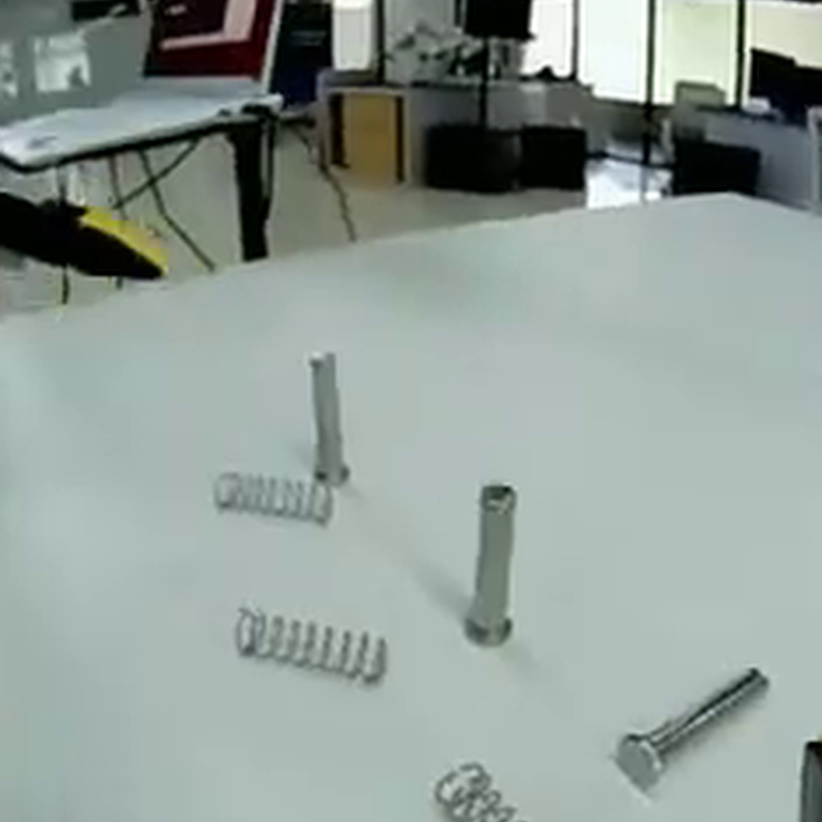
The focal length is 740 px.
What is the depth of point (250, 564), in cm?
30.6
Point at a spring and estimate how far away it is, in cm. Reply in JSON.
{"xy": [309, 645], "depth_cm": 26.3}
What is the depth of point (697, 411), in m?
0.430
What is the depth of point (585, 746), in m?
0.215
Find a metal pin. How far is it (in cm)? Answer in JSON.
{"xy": [487, 533], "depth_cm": 24.6}
